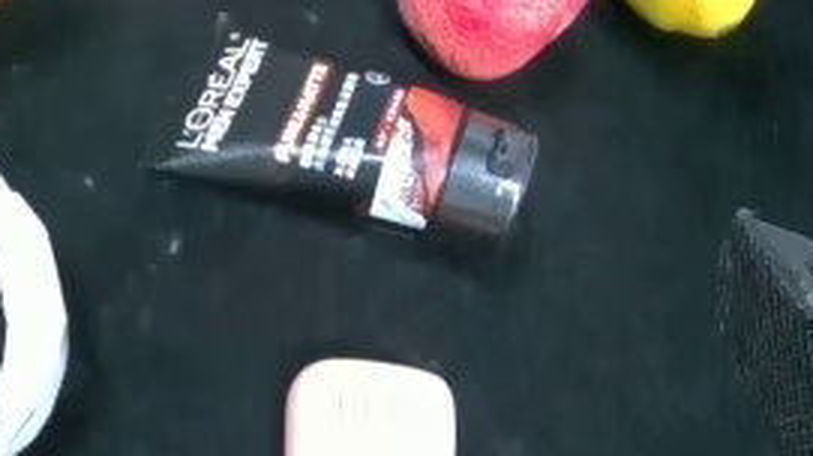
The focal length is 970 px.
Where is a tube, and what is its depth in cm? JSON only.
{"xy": [304, 130], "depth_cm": 33.5}
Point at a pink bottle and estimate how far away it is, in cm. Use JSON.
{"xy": [370, 409], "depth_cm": 29.8}
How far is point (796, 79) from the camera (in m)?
0.463
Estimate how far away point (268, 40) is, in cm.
37.5
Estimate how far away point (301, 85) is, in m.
0.346
